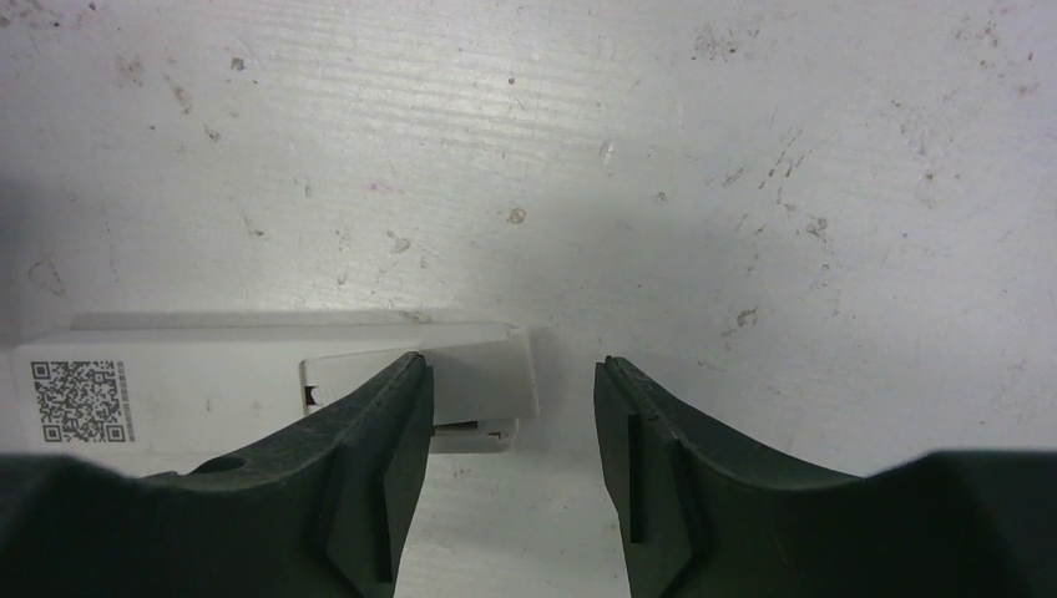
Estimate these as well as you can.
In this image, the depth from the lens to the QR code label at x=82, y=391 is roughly 0.157m.
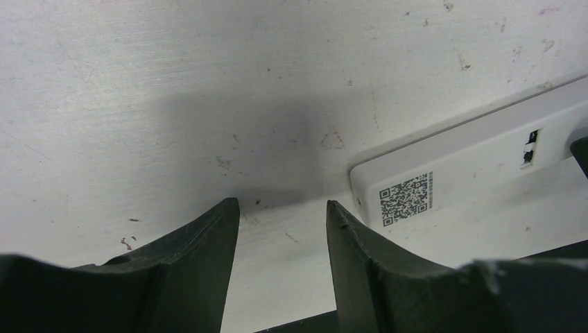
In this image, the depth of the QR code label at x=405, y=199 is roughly 0.150m.
